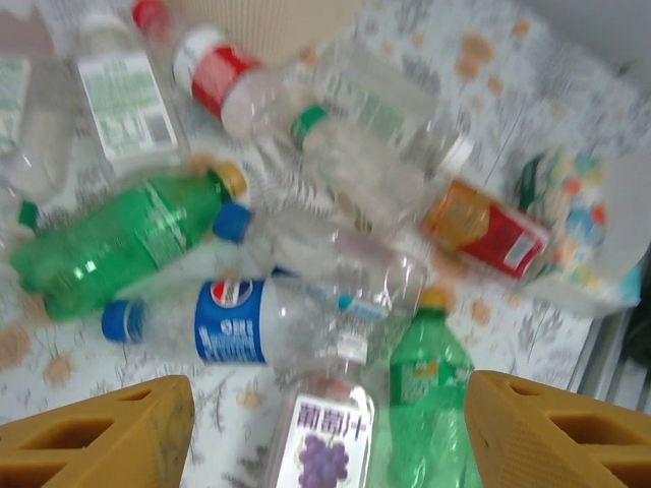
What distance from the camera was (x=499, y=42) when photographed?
495 millimetres

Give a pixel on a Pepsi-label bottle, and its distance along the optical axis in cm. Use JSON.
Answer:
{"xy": [229, 320], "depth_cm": 24.3}

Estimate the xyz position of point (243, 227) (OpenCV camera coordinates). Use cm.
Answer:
(-5.8, -1.3, 29.8)

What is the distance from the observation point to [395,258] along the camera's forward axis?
0.302 metres

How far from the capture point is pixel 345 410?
265mm

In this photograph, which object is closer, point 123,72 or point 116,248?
point 116,248

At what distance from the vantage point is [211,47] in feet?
1.025

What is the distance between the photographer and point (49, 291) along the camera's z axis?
247 millimetres

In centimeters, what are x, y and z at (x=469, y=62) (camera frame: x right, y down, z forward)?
(17.5, -21.5, 47.0)

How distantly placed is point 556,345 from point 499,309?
6.2cm

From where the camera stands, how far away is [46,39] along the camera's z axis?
0.336 meters

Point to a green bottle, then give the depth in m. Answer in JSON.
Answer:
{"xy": [432, 397], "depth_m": 0.272}

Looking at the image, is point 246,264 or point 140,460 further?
point 246,264

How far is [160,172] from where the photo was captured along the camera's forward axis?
29.9 centimetres

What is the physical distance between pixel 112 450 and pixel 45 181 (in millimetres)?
288

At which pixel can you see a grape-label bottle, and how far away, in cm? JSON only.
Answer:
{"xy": [331, 442], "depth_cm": 25.7}

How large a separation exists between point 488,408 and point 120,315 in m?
0.248

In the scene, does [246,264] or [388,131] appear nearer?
[246,264]

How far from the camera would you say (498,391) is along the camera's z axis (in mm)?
78

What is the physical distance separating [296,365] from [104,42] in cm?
30.6
